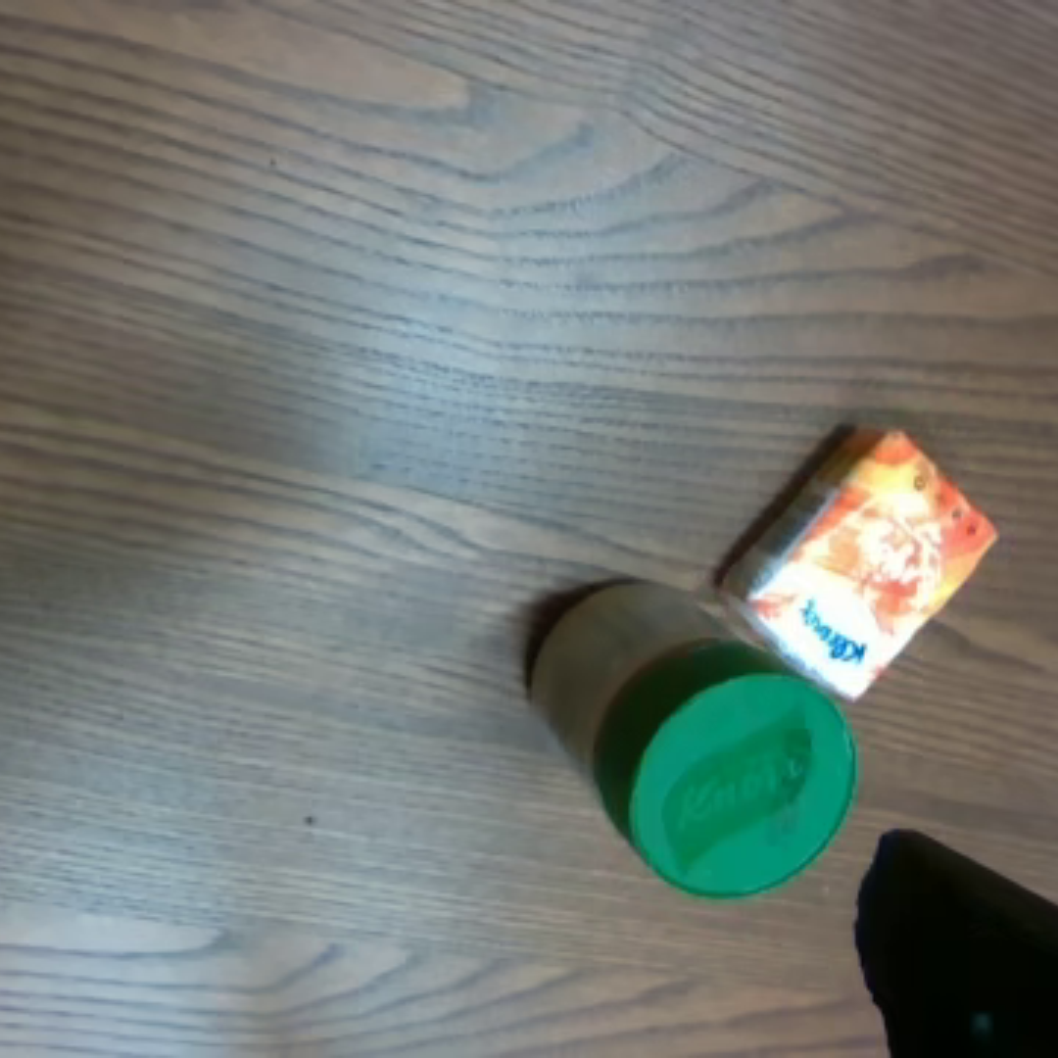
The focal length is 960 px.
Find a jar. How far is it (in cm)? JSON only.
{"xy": [709, 745], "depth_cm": 24.5}
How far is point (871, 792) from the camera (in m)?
0.363
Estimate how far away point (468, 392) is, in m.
0.298
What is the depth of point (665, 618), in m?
0.282
